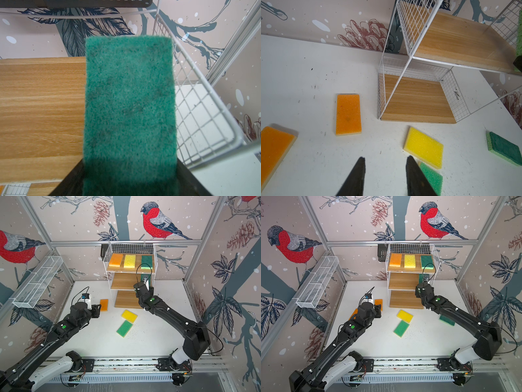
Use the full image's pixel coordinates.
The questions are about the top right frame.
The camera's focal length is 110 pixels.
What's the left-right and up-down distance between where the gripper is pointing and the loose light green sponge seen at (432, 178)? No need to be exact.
13 cm to the right; 23 cm down.
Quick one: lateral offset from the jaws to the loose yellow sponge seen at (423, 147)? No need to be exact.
12 cm to the right.
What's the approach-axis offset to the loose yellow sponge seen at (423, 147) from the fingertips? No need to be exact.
Around 18 cm.
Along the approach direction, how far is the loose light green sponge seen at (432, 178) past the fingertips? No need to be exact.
Around 12 cm.
